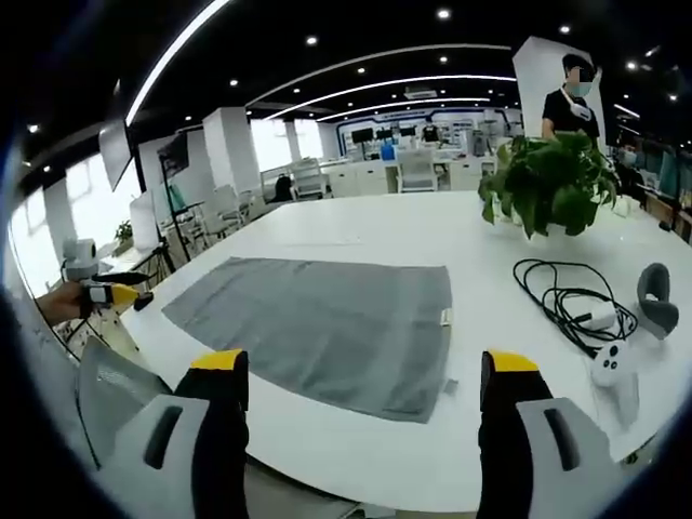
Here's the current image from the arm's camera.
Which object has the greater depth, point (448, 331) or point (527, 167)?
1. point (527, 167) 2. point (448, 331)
1
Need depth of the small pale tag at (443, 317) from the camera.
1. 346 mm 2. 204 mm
1
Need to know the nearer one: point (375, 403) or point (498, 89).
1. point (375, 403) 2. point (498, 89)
1
